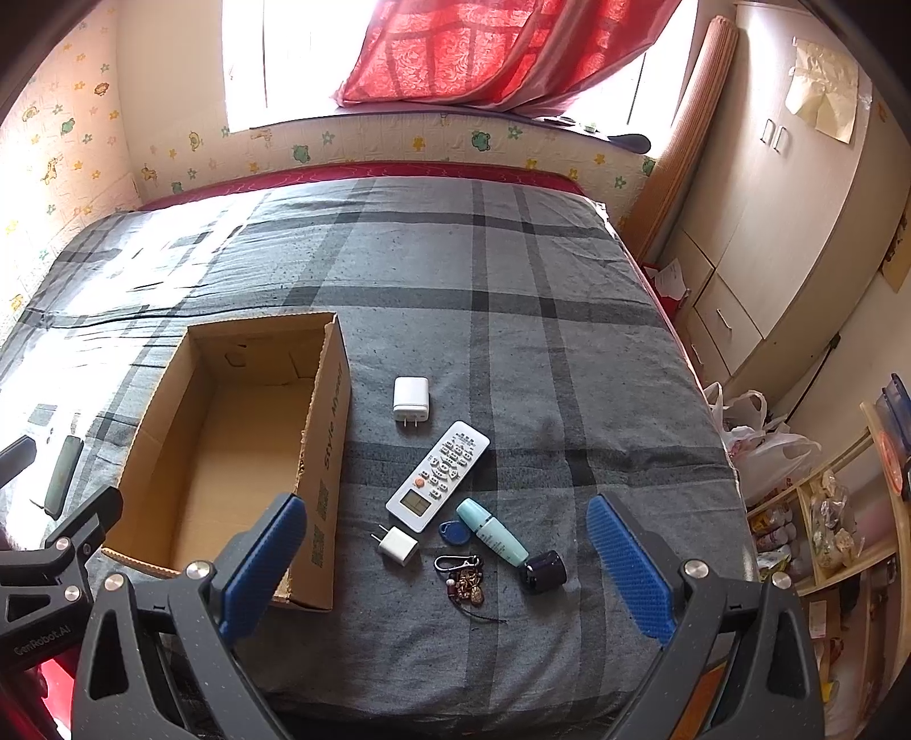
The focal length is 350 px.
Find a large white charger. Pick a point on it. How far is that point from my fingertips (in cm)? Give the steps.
Where the fingertips would meet: pixel (452, 492), depth ~ 12.9 cm
Large white charger: pixel (410, 397), depth ~ 42.2 cm
Ahead = object depth - fingertip depth = 42.2 - 12.9 = 29.3 cm
Right of the fingertips ~ -4.7 cm
Down from the fingertips ~ -3.4 cm
Total distance = sqrt(ahead**2 + right**2 + down**2) = sqrt(29.3**2 + (-4.7)**2 + (-3.4)**2) = 29.9 cm
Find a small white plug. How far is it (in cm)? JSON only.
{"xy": [396, 545], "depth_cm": 31.3}
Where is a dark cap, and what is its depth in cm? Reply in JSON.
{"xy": [545, 572], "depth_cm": 29.1}
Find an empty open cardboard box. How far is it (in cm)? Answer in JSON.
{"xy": [325, 456], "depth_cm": 30.7}
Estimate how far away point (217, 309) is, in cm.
54.1
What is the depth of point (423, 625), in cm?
28.1
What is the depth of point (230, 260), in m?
0.64
